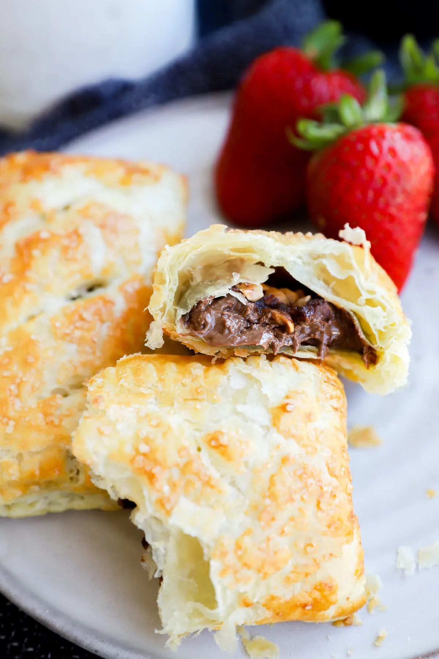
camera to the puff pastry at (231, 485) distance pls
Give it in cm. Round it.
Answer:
22 cm
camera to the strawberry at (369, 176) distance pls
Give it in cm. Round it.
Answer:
27 cm
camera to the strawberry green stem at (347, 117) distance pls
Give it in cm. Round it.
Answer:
28 cm
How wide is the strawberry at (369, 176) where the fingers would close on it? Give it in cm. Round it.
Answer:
4 cm
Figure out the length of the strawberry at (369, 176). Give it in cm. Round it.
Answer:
5 cm
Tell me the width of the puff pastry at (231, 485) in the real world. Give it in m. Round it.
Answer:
0.06 m
